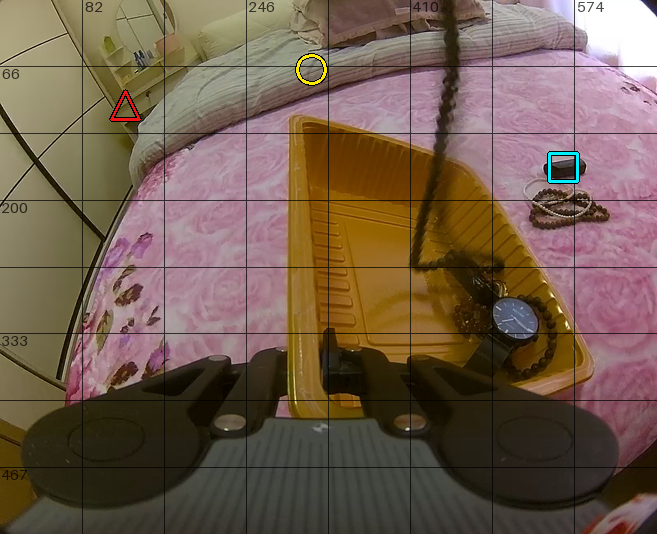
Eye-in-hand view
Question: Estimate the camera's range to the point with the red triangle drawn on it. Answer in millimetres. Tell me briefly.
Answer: 1419 millimetres from the camera.

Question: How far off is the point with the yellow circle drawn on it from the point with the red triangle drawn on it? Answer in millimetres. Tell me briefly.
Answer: About 1518 millimetres, straight-line.

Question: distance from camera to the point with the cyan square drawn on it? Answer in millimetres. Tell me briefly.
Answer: About 297 millimetres.

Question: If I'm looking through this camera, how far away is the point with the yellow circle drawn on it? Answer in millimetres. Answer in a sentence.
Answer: It's 606 millimetres away.

